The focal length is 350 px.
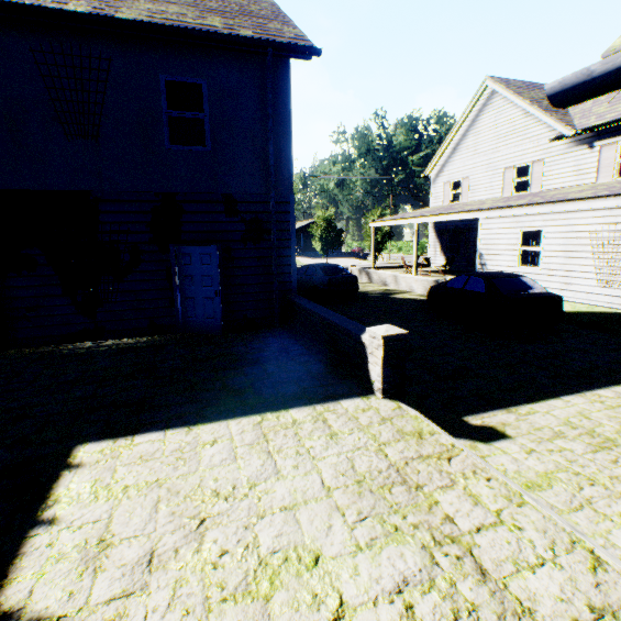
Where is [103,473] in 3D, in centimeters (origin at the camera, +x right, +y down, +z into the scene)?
(-212, 166, 357)

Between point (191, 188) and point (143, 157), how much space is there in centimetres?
122

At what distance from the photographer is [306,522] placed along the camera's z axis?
2953 mm

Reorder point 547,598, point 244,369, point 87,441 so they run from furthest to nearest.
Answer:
point 244,369 → point 87,441 → point 547,598

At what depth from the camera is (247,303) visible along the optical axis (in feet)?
30.9

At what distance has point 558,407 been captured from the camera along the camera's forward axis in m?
5.83

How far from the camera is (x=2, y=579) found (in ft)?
8.02

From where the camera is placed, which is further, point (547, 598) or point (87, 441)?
point (87, 441)

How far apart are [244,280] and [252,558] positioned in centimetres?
728

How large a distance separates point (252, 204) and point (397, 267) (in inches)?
755

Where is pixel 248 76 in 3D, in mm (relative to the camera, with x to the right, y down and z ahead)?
(-1516, -5709, 8397)

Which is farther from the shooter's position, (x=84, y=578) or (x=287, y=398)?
(x=287, y=398)

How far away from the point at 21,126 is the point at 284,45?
604cm

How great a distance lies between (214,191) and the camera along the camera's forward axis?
8.62 metres

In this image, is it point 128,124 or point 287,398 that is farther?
point 128,124

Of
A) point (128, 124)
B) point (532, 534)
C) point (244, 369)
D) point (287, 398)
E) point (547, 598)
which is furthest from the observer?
point (128, 124)

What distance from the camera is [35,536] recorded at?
280 centimetres

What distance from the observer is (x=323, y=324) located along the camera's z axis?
727 cm

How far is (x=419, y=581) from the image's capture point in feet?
8.06

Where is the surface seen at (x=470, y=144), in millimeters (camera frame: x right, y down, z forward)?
(10111, -10544, 22395)

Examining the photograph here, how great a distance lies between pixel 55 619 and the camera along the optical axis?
2.20 meters

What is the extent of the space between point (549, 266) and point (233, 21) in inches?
509

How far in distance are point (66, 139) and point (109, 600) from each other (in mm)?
8598
